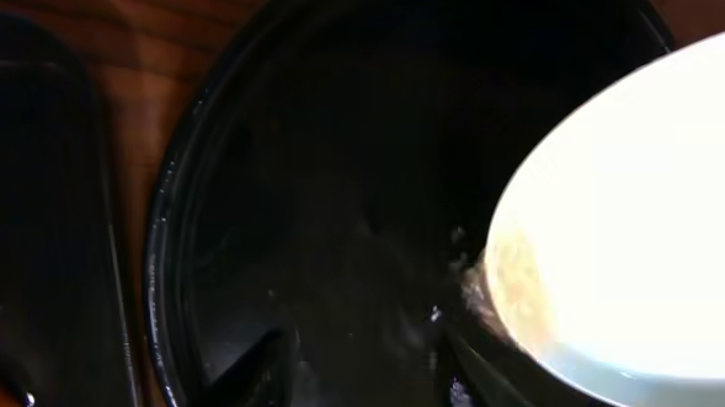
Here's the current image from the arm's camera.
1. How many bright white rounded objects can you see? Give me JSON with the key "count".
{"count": 1}
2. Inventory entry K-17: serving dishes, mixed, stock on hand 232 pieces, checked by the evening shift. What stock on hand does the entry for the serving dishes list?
The entry lists 232 pieces on hand.
3. Depth reading at the spot at pixel column 544, row 306? In inches, please.
8.3 inches.
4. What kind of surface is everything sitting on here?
A brown wooden surface
5. Could you figure out which of the spot at pixel column 33, row 181 and the spot at pixel column 665, row 35 is farther away?
The spot at pixel column 665, row 35.
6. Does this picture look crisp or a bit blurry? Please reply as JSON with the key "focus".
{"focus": "blurry"}
